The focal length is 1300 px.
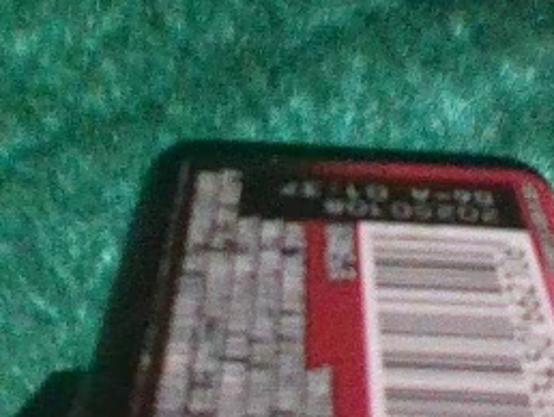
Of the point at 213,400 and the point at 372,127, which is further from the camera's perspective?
the point at 372,127

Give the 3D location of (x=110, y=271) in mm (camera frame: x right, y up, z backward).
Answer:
(-34, -13, -271)

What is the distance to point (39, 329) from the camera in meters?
0.280

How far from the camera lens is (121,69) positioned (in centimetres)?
24.7

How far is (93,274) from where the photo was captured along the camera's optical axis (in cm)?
27.3

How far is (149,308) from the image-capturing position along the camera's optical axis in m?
0.105

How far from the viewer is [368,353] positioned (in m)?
0.101

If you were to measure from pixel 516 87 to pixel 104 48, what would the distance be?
0.258 ft

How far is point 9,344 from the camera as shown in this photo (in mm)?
282

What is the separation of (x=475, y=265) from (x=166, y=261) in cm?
2.6

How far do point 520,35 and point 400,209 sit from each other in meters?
0.134

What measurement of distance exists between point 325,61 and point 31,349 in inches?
3.63

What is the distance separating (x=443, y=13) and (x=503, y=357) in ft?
0.485

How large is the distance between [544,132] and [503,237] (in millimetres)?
143

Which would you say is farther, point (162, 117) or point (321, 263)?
point (162, 117)

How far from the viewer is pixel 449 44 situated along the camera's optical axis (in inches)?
9.61

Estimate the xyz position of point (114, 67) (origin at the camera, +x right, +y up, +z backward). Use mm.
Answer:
(-31, 27, -247)

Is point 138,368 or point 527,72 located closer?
point 138,368

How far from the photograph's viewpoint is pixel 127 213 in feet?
0.870

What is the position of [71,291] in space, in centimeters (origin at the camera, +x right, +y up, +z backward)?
(-4.3, -1.7, -27.4)

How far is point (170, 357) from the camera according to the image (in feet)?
0.328
